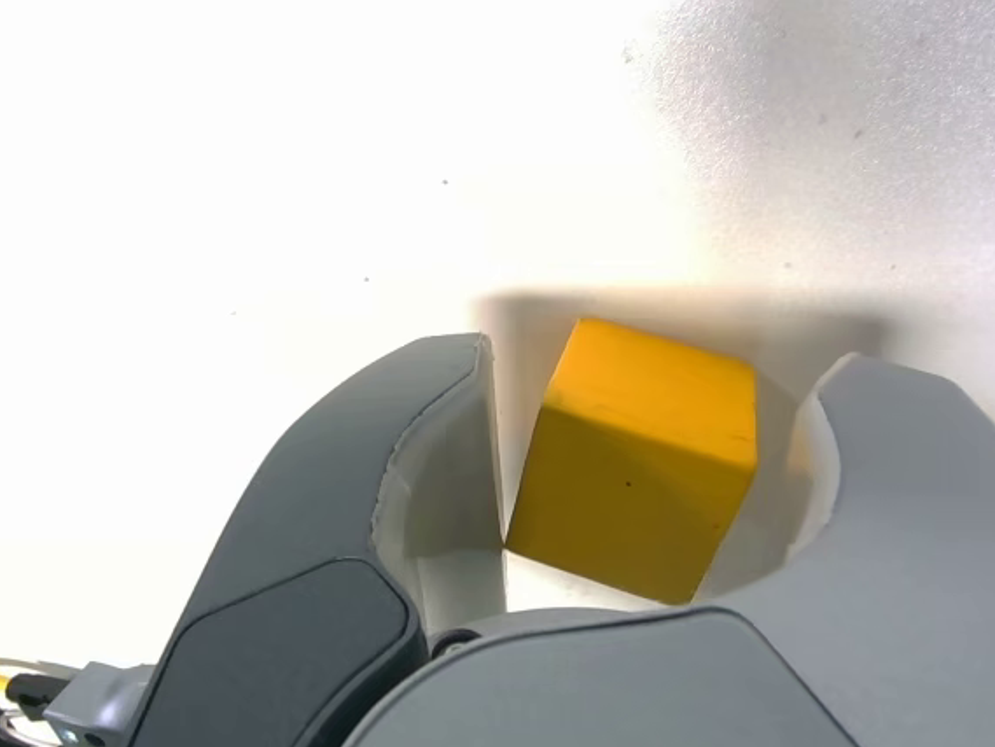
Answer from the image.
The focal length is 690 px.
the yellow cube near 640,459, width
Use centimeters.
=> 3.9 cm
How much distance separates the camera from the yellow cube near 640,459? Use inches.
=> 4.9 in
